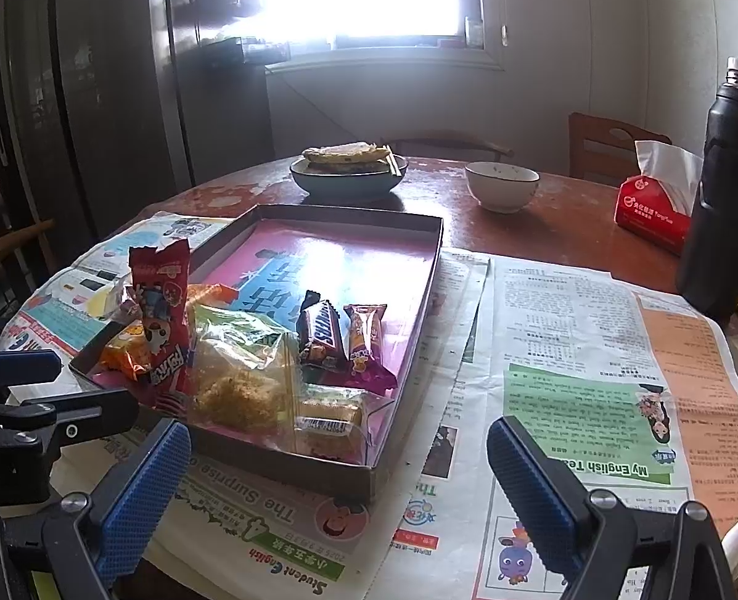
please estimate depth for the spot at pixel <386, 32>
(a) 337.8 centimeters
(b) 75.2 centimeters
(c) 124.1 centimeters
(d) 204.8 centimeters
c
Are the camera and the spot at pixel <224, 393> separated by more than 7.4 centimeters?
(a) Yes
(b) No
a
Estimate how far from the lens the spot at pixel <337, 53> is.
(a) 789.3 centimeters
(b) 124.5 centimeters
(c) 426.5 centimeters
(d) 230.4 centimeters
b
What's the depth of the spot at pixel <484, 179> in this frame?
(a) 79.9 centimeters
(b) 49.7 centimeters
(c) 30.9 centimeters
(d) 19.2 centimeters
b
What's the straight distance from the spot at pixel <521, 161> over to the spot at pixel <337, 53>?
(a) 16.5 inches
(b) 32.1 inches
b
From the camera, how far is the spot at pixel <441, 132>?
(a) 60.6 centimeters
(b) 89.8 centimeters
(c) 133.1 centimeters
c
